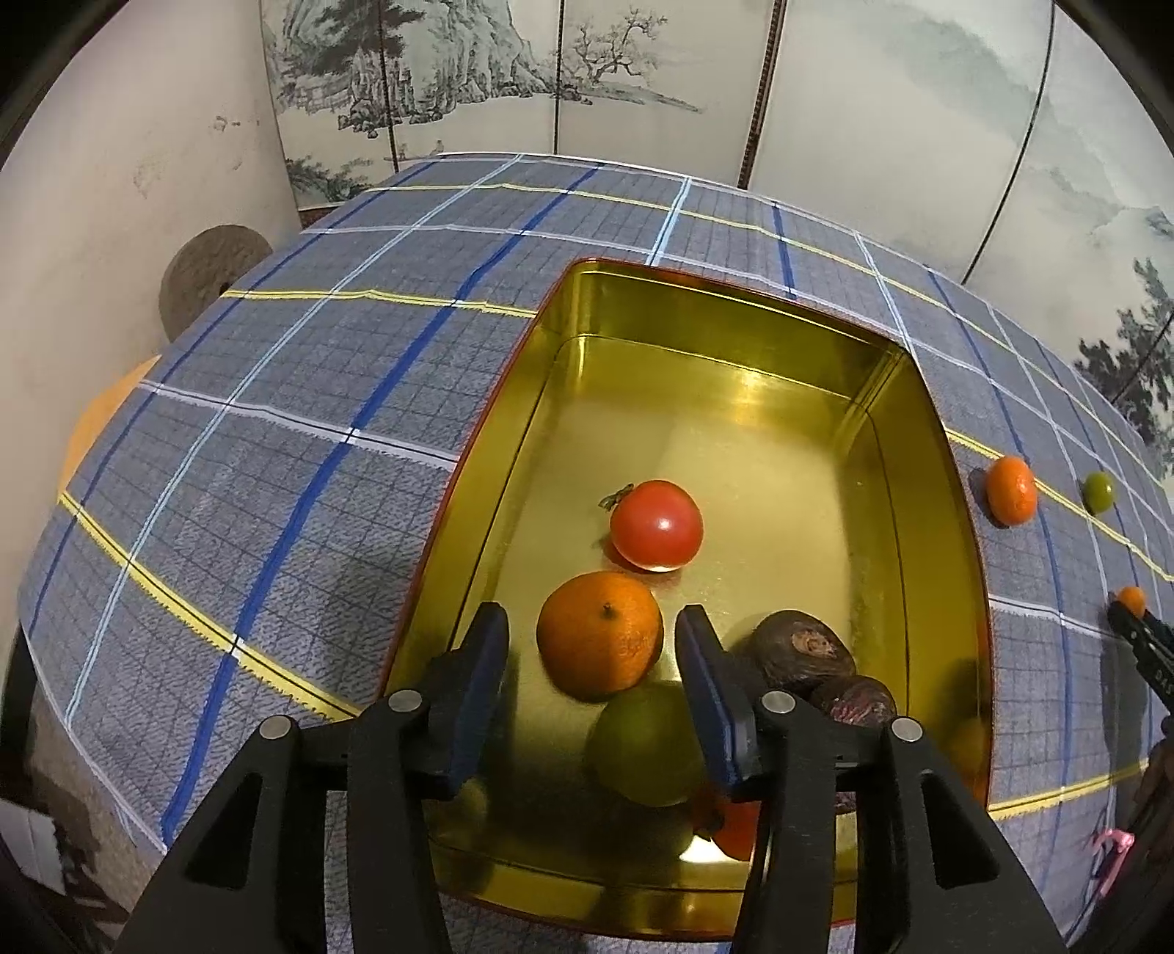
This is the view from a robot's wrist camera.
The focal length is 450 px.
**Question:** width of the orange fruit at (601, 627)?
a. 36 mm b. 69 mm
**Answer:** a.

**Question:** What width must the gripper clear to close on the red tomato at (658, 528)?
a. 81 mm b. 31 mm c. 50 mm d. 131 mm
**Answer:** b.

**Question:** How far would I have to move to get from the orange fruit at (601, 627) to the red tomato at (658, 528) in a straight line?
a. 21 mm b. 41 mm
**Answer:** b.

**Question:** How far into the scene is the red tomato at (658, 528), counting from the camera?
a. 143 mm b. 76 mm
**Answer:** a.

